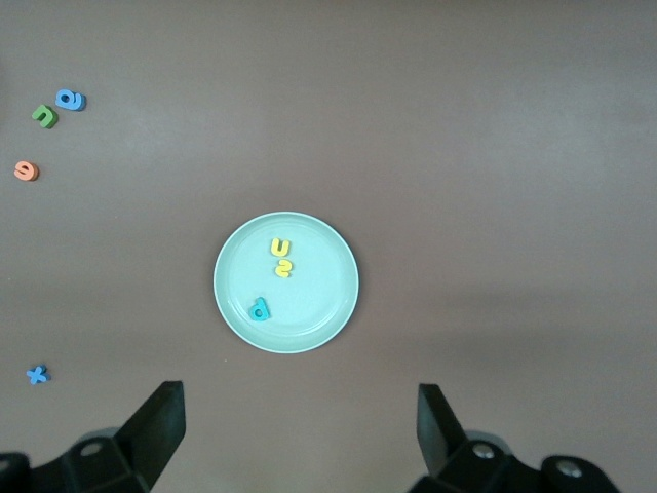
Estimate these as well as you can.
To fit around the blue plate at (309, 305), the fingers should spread 20.0 centimeters.
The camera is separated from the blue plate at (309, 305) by 56.8 centimeters.
